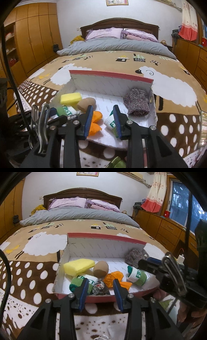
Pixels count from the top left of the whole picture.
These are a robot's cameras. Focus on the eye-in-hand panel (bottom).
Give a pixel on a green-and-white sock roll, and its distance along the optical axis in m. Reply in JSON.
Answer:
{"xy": [77, 282], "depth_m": 0.153}

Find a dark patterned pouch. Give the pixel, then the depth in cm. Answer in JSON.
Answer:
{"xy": [100, 288], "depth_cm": 14.7}

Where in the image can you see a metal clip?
(173, 272)

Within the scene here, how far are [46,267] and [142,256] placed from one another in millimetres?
323

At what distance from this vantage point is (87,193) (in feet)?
4.73

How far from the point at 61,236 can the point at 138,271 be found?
41.1 centimetres

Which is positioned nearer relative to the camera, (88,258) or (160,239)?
(88,258)

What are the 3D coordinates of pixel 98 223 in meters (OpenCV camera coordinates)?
(-0.015, -0.360, 0.713)

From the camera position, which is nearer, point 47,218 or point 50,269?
point 50,269

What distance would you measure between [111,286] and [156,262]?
0.385 feet

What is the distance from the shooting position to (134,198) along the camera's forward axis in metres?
1.65

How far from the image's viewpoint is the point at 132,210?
1909mm

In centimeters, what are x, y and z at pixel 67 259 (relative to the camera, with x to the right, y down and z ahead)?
(-10.3, -0.2, 23.3)

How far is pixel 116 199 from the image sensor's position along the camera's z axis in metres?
1.66

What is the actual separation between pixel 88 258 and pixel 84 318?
0.639 ft

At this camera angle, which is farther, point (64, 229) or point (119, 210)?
point (119, 210)

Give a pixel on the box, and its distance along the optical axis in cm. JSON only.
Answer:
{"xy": [90, 299], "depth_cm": 13.7}

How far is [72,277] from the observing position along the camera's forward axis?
0.20 metres

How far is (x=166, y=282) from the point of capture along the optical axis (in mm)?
64

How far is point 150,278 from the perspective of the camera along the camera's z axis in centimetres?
17.2

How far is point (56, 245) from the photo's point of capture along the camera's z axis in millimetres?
307

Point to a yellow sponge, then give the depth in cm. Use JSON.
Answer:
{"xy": [78, 266], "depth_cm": 17.5}
